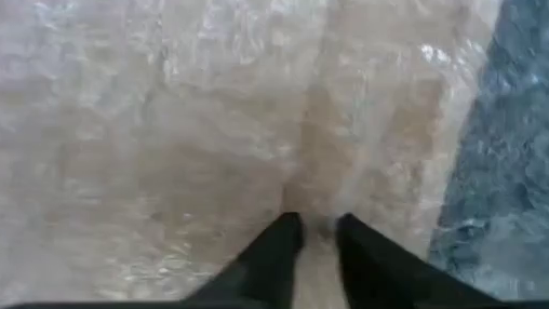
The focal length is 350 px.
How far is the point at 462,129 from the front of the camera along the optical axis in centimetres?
11.5

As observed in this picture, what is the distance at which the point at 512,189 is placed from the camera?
0.12 meters

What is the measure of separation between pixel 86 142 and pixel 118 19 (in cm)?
3.5

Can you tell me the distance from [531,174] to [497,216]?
1.9 cm

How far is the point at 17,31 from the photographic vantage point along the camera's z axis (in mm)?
95

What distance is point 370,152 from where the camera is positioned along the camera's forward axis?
11.2 cm

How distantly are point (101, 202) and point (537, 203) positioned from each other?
0.15 m

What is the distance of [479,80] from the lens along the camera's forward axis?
4.45 inches

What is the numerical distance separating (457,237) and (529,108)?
50 millimetres

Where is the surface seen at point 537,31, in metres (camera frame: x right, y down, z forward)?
(0.085, -0.040, 0.111)

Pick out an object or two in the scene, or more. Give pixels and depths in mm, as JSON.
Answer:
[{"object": "bubble wrap", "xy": [313, 191], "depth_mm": 112}]

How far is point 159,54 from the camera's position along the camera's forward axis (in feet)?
0.33

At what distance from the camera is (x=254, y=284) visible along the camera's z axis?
62mm

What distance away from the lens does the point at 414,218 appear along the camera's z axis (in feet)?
0.39

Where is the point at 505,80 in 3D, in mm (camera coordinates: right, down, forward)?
(77, -25, 114)
